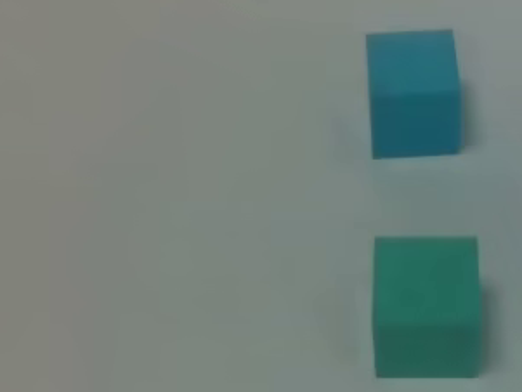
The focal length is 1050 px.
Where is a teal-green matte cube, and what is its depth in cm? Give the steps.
Location: (427, 304)
Opposite edges: (428, 236), (428, 377)
Span in pixels = 377 - 236 = 141 px
True span ~ 5.4 cm
Distance from the camera = focal length * true span / span in pixels = 1050 * 5.4 / 141 = 40.2 cm
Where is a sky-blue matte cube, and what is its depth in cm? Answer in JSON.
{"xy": [411, 94], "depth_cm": 45.6}
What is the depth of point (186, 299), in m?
0.437
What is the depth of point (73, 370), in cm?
41.5
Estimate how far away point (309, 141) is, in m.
0.494
